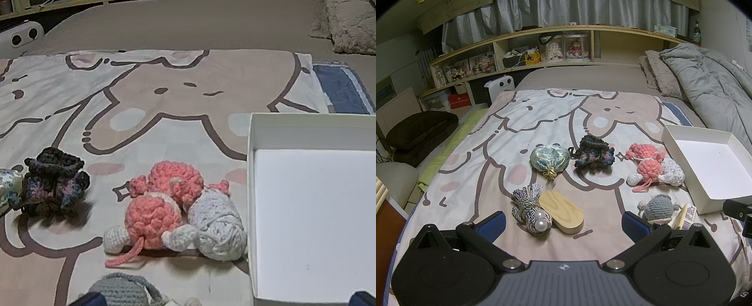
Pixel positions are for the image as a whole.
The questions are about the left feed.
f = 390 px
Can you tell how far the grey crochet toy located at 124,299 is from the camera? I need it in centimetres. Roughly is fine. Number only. 25
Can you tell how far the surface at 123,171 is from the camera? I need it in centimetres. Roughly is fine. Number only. 46
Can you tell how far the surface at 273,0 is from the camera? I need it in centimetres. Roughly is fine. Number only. 110
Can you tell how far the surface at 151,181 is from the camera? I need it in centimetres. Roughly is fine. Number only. 40
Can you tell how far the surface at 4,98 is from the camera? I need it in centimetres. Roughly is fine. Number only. 66
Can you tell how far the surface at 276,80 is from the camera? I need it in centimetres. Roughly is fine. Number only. 62
